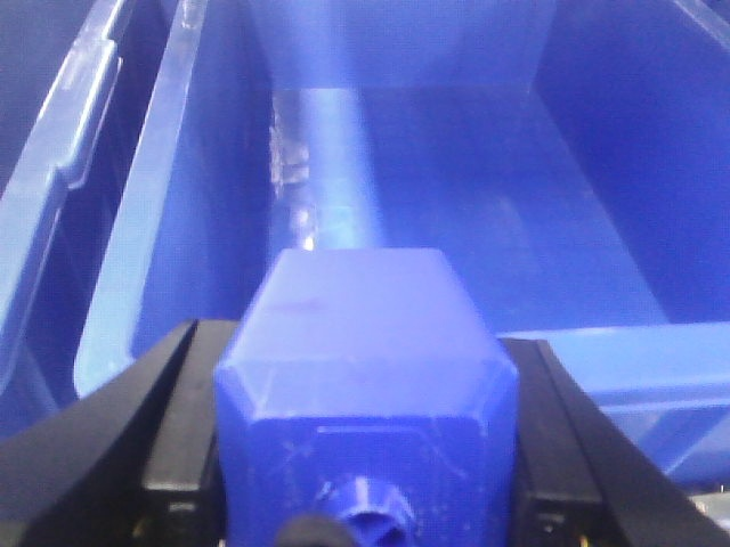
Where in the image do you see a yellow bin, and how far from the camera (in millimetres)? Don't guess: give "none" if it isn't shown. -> none
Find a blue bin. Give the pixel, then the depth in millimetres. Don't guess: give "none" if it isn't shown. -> <479, 239>, 461 mm
